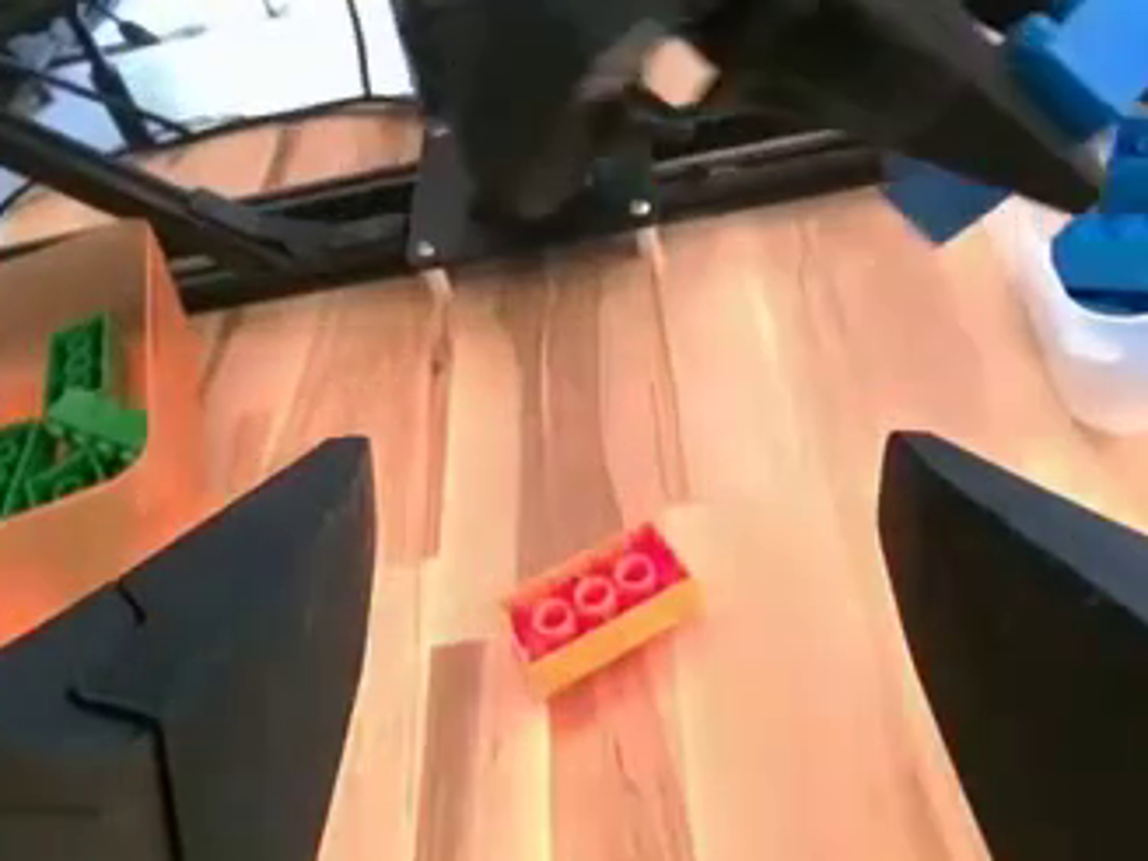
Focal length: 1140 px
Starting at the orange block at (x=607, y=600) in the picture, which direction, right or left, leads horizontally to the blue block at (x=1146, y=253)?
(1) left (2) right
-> 2
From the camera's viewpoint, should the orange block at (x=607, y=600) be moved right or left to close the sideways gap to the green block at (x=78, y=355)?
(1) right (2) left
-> 2
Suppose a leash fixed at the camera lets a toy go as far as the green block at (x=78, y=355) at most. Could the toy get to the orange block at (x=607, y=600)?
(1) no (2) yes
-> 2
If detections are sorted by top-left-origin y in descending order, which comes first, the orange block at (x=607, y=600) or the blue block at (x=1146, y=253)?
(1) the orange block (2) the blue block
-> 1
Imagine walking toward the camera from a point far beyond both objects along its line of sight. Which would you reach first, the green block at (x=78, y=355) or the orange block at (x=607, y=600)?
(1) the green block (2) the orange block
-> 1
